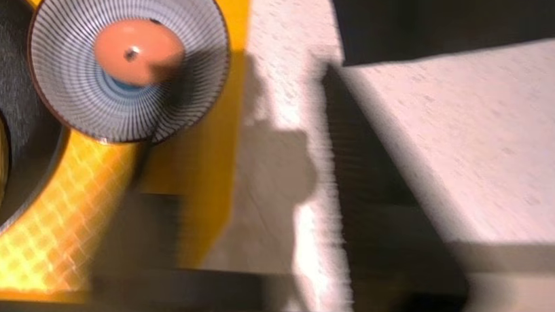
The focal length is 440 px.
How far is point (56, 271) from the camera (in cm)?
26.6
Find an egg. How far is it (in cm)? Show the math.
Position in the image: (137, 45)
Edges: (94, 52), (184, 52)
Span in the image = 184 - 94 = 90 px
True span ≈ 5.2 cm
Distance = focal length × true span / span in the image = 440 × 5.2 / 90 = 25.4 cm
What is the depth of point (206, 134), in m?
0.29
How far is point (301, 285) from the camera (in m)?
0.29
